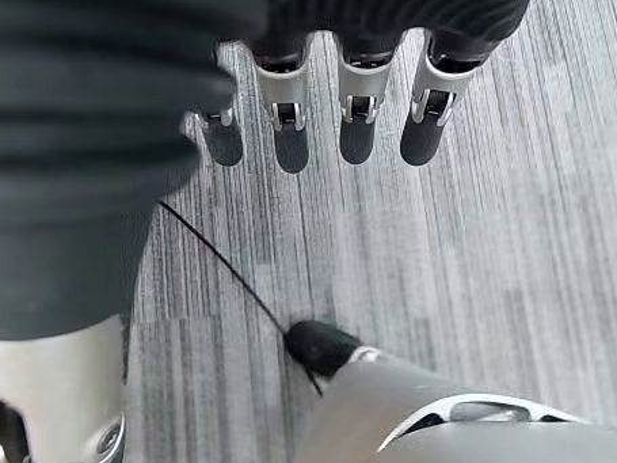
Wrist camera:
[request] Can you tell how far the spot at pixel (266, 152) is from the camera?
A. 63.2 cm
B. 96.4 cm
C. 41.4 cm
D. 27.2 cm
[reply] A
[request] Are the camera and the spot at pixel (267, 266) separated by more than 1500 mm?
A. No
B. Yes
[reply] A
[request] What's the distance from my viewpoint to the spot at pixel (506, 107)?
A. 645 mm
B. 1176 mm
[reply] A
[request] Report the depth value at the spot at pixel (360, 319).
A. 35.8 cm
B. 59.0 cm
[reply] B
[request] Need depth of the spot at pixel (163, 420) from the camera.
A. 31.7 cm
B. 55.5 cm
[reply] B
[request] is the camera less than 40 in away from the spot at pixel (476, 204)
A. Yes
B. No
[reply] A
